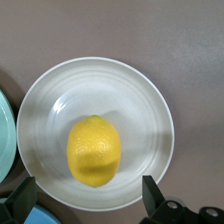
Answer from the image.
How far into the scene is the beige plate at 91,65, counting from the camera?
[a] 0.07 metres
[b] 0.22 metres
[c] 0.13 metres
b
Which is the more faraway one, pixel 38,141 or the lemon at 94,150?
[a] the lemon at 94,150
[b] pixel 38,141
b
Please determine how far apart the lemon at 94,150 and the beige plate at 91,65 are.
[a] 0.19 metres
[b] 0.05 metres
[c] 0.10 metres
c
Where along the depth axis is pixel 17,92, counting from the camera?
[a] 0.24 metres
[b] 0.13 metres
a
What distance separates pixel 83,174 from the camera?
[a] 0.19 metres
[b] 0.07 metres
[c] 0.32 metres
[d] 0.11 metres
a
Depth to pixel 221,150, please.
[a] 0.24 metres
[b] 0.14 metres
a
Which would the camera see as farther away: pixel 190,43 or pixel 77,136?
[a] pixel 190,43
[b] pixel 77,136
a
